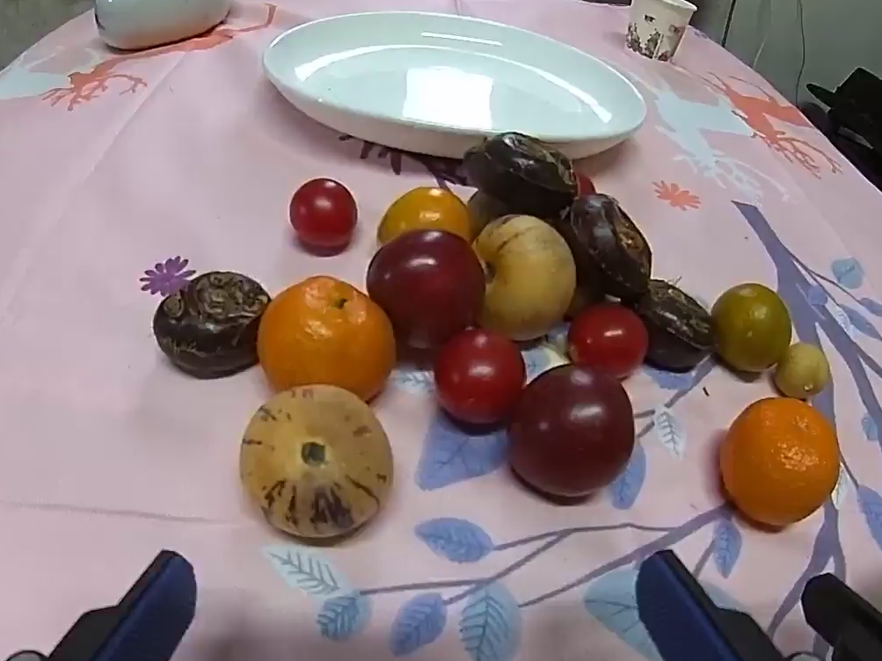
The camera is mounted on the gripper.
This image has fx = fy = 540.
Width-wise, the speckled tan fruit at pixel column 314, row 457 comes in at 39 millimeters.
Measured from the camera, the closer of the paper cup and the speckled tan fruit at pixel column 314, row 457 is the speckled tan fruit.
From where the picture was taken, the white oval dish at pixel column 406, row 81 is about 335 millimeters away.
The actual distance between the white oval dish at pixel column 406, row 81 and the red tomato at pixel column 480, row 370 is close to 275 millimeters.
